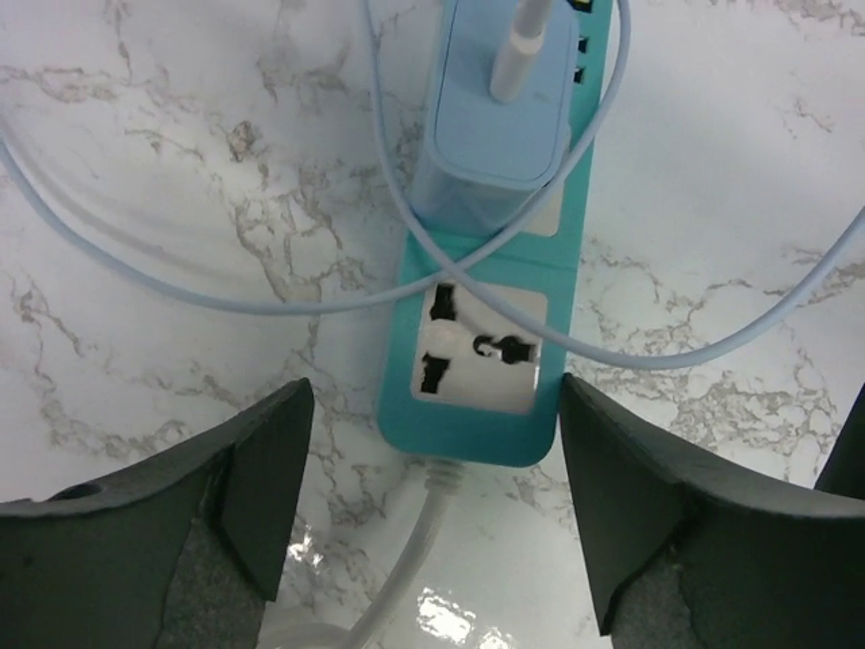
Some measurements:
Operator: What is the lateral distance, with direction, from the gripper tips to the teal socket strip at (466, 430)? Report lengths in cm. Number only. Use signs: + is right.
Robot: 0.9
Operator: What is the lateral distance, with direction, from the gripper tips to the pale blue plug at (493, 115)? Report lengths in cm. Number only. Count right as positive.
Robot: 1.2
Operator: How far should the end effector advance along its axis to be level with the pale blue plug at (493, 115)? Report lengths in cm. Number only.
Robot: 1.6
